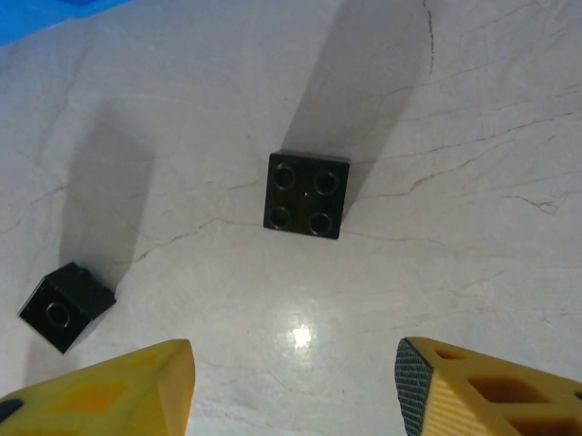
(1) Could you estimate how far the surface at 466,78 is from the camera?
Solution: 0.144 m, roughly.
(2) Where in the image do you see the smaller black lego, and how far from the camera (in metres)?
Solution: 64,307, 0.180 m
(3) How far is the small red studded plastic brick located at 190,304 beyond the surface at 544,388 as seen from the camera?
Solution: There isn't a small red studded plastic brick in this view.
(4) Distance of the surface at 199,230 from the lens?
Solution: Estimated at 0.181 m.
